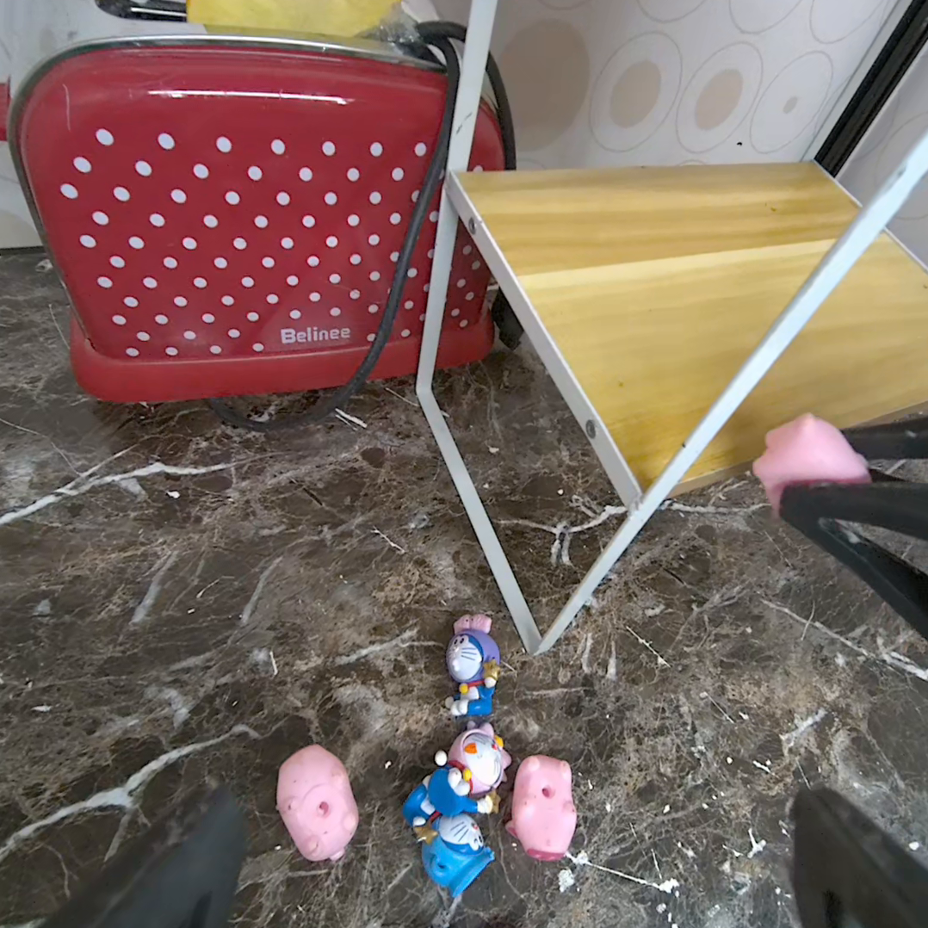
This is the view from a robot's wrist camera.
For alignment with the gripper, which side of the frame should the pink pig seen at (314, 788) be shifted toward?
Right
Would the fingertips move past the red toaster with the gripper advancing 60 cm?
Yes
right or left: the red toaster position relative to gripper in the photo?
Left
